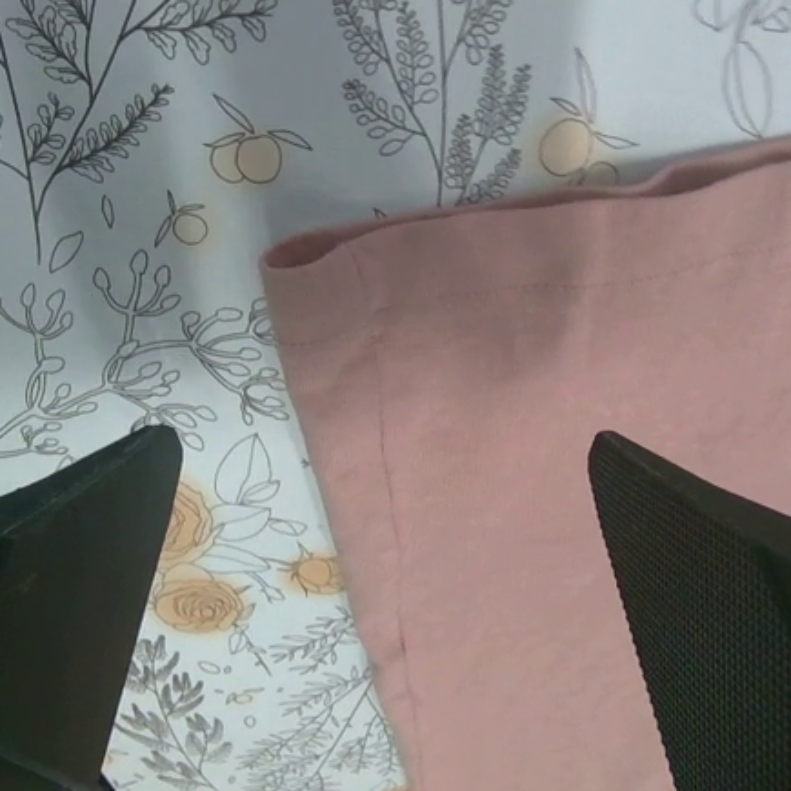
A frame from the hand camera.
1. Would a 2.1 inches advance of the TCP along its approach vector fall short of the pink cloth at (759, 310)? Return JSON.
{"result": false}
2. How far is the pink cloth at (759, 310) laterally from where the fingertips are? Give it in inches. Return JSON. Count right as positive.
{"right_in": 3.6}
